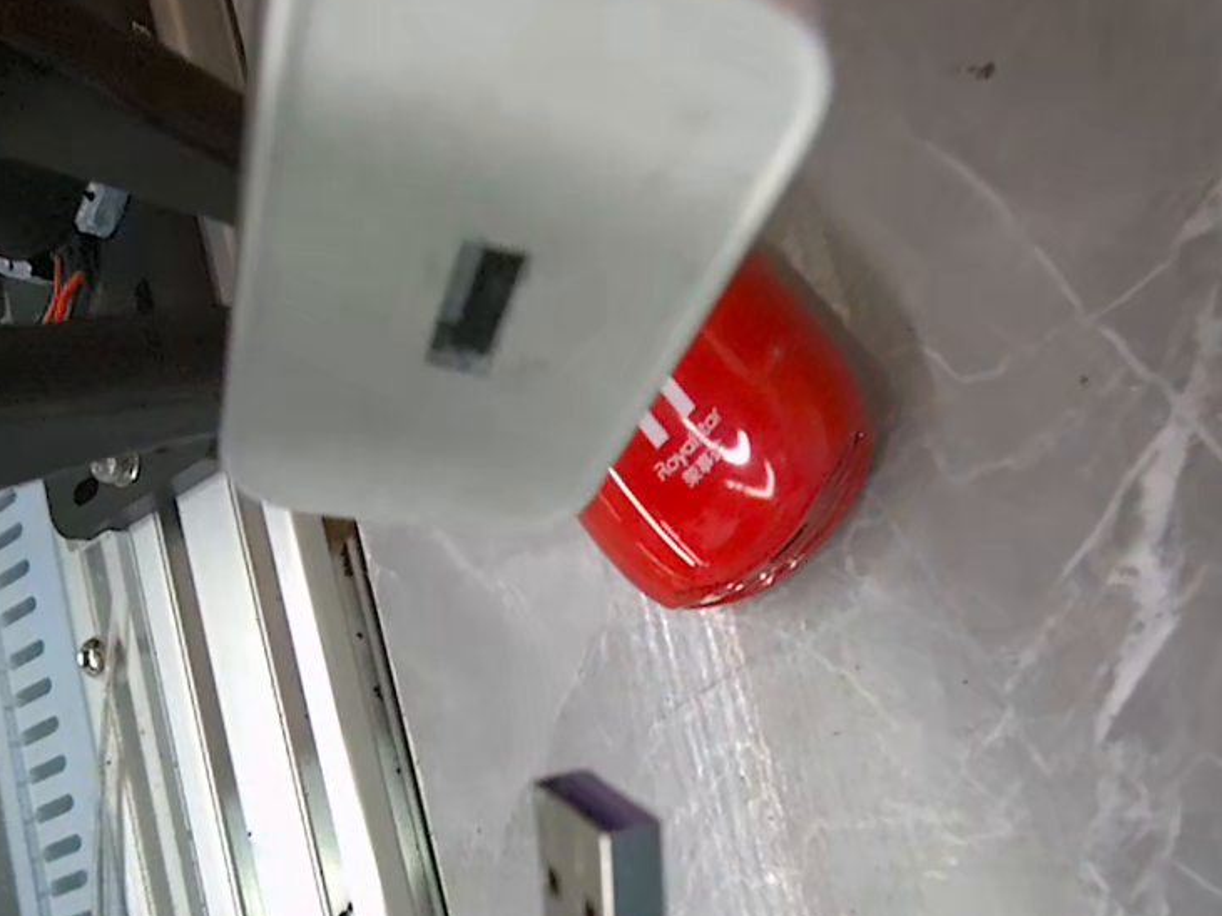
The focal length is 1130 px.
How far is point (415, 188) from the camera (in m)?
0.069
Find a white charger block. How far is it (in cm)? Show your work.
Position in the image: (544, 50)
Endpoints: (254, 89), (808, 143)
Span in the image = sqrt((808 - 254)^2 + (143 - 89)^2) = 557 px
Real span: about 3.2 cm
Distance from the camera = focal length * real span / span in the image = 1130 * 3.2 / 557 = 6.5 cm
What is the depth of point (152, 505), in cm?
30.7
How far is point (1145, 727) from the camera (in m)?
0.189
